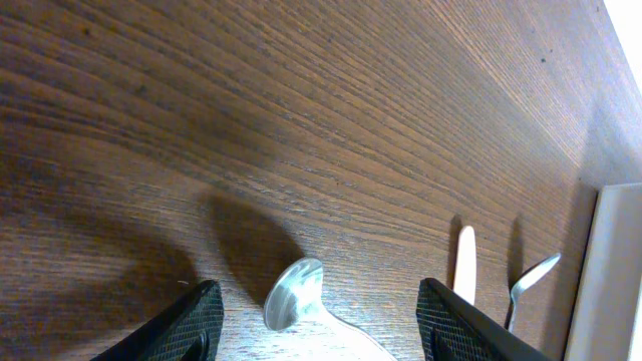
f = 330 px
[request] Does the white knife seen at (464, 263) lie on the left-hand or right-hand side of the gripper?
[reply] From what I can see, right.
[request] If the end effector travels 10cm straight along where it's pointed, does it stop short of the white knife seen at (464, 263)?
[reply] no
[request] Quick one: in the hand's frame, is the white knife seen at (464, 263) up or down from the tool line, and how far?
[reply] Move 5.1cm down.
